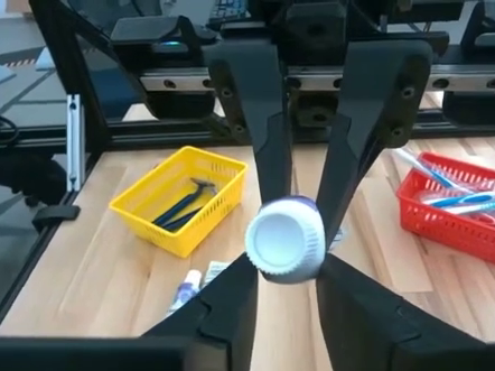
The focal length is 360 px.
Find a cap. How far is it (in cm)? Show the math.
Pixel: (286, 229)
Endpoints: (245, 242), (323, 238)
Size in pixels = sqrt((323 - 245)^2 + (242 - 238)^2) = 78 px
Real size: about 1.9 cm
Distance from the camera = focal length * real size / size in pixels = 360 * 1.9 / 78 = 8.8 cm
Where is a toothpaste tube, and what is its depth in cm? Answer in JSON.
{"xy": [188, 286], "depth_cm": 38.5}
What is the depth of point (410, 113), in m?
0.146
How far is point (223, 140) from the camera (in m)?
0.623
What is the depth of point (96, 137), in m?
0.616
